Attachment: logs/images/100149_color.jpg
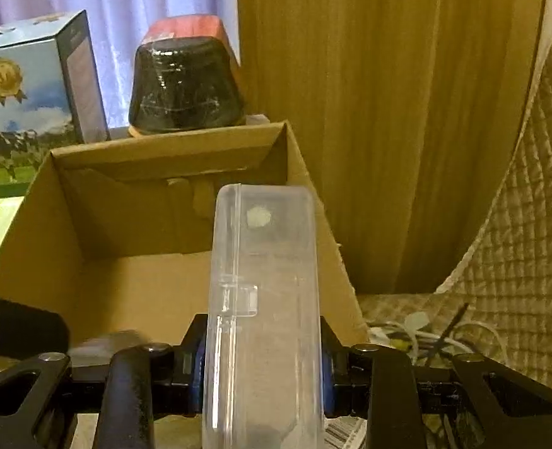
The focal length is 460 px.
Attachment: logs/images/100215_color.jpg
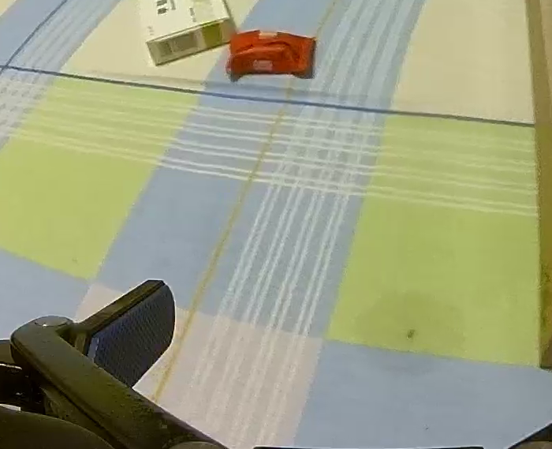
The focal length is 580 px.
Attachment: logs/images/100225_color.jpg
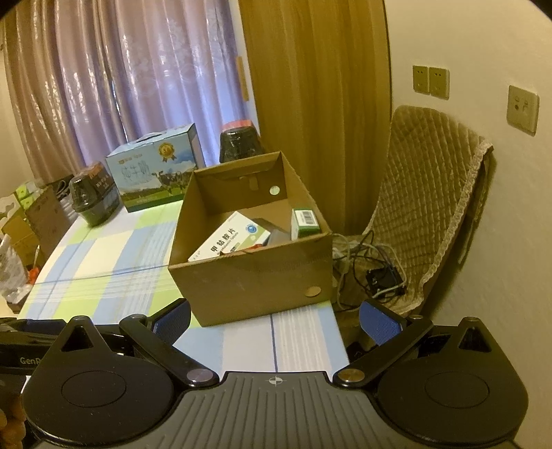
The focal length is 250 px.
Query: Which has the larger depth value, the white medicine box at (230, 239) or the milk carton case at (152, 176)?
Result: The milk carton case
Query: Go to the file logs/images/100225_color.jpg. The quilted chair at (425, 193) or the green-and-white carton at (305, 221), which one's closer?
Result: The green-and-white carton
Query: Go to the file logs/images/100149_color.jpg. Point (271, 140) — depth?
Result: Around 15.4 inches
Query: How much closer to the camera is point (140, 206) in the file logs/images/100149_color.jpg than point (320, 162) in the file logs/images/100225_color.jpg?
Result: 19.5 inches
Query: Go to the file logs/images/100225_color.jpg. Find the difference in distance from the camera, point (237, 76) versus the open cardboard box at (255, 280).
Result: Around 38.4 inches
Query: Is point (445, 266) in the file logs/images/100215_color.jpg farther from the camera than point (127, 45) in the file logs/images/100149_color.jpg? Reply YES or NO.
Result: NO
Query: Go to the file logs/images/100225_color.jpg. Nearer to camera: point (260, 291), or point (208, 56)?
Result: Point (260, 291)
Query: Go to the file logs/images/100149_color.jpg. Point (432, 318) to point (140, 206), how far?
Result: Around 21.9 inches
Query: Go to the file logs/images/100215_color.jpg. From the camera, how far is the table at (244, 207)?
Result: Around 14.4 inches
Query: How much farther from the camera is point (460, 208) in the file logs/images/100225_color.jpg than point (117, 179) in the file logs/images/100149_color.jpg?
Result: 4.5 inches
